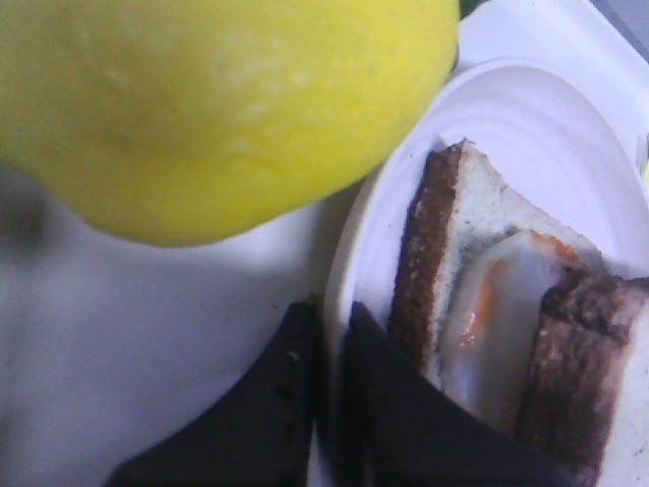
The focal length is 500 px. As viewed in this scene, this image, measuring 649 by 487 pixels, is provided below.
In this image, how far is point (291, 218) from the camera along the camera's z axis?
0.135m

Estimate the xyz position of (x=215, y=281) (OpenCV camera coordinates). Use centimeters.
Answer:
(-2.6, 1.4, 11.8)

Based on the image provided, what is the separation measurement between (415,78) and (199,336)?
2.94 inches

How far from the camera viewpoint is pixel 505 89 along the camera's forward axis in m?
0.166

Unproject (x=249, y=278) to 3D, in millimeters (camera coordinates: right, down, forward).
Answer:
(-19, 14, 125)

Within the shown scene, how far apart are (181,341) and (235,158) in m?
0.062

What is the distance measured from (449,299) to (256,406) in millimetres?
80

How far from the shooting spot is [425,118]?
0.151m

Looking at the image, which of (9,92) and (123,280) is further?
(123,280)

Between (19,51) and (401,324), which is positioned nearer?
(19,51)

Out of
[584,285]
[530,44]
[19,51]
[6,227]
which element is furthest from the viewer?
[530,44]

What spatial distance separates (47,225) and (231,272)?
1.63 inches

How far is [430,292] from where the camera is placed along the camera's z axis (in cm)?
13.8

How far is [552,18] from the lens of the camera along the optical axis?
0.810ft

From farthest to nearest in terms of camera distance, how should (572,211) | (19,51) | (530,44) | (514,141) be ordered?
(530,44) → (572,211) → (514,141) → (19,51)

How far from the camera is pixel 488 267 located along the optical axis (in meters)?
0.143

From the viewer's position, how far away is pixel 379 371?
85 millimetres

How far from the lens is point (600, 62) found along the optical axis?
0.919 ft

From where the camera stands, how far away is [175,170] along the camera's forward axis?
6.4cm

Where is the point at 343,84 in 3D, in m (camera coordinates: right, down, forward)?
(0.002, -0.018, 0.067)

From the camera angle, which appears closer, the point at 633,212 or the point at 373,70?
the point at 373,70

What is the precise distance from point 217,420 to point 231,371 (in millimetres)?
49

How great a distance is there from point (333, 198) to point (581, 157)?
112 mm
